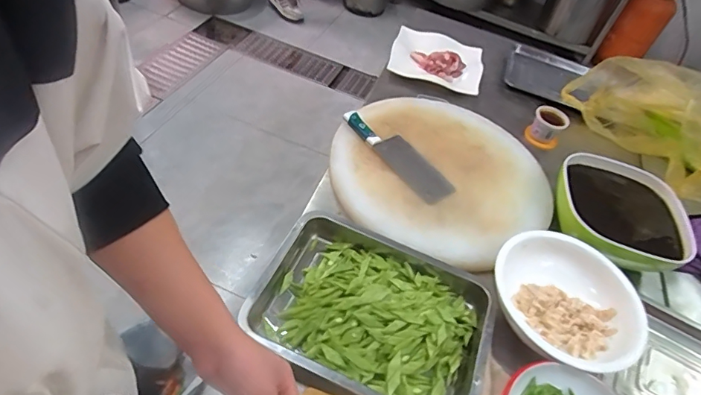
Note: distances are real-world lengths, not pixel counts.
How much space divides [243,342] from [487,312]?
1.354 feet

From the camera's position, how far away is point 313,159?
2.20m

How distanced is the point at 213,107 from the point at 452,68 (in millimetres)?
1383

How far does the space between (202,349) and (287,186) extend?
164.4 cm

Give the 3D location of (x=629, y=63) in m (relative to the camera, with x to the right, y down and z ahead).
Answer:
(0.662, -0.317, 1.099)

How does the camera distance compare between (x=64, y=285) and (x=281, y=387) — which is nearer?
(x=64, y=285)

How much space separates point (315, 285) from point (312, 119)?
1.68 m

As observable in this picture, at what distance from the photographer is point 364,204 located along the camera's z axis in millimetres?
865

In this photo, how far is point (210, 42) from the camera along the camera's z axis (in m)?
2.69

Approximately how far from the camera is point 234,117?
2.26 meters

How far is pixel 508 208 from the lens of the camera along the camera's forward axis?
0.91 meters

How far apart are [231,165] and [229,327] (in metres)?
1.73

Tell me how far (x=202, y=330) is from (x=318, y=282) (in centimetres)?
29.9

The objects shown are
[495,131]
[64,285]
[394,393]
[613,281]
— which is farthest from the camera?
[495,131]

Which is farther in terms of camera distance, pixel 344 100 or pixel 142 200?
pixel 344 100

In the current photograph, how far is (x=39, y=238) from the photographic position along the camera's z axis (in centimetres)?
24.6

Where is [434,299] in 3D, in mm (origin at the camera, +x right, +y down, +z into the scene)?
(131, 159, 727)

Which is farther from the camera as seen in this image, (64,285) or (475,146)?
(475,146)

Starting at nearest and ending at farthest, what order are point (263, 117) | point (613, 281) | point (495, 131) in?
point (613, 281) < point (495, 131) < point (263, 117)

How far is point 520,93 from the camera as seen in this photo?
1.26m

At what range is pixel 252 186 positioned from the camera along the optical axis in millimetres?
2061

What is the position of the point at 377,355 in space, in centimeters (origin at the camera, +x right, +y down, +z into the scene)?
(3.9, 22.7, 66.9)

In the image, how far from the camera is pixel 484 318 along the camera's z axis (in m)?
0.73
